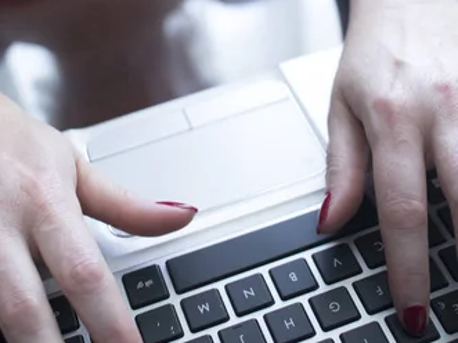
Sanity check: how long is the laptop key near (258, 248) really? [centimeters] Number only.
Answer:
8.2
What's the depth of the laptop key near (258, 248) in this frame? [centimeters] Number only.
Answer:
47.0
